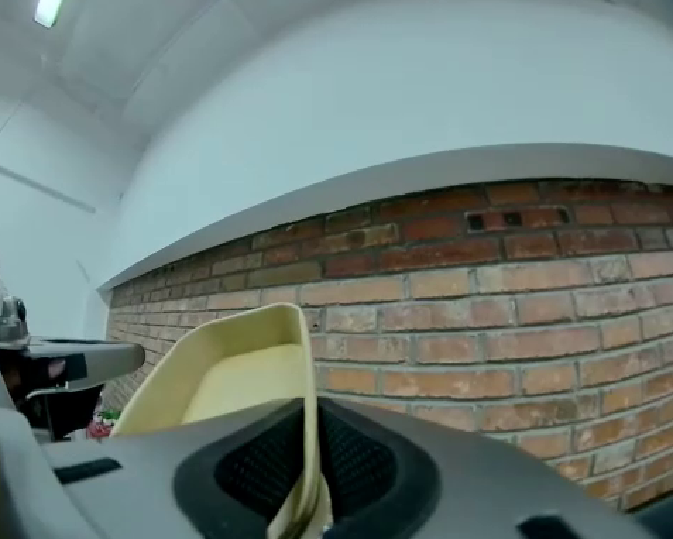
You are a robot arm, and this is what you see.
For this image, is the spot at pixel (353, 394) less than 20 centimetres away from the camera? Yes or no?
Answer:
No
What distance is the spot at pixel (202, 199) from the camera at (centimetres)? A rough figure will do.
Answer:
Approx. 54 centimetres
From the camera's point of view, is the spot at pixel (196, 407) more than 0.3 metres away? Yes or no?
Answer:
No
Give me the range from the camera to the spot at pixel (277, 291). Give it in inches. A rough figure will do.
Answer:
Approx. 20 inches
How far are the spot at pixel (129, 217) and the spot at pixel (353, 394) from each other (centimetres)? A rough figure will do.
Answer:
Approx. 158 centimetres
